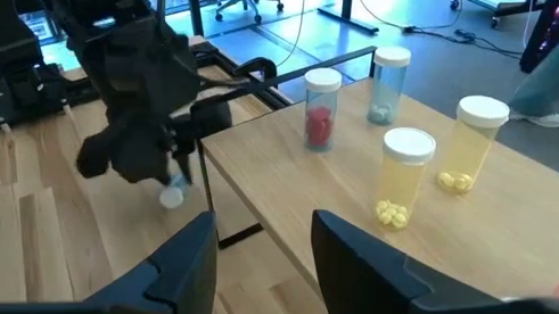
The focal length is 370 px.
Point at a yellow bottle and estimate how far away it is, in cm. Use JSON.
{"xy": [482, 112], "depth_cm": 21.6}
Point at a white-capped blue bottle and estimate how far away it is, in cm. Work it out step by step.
Position in the image: (393, 57)
Edges: (384, 124), (393, 47)
Span in pixels = sqrt((393 - 384)**2 + (124 - 47)**2) = 78 px
Physical span ~ 6.4 cm
Depth = focal length * physical span / span in pixels = 370 * 6.4 / 78 = 30.4 cm
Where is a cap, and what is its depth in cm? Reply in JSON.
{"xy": [408, 146], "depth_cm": 19.7}
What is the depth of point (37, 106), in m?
0.66
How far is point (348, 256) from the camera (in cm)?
7.8
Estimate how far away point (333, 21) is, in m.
3.26
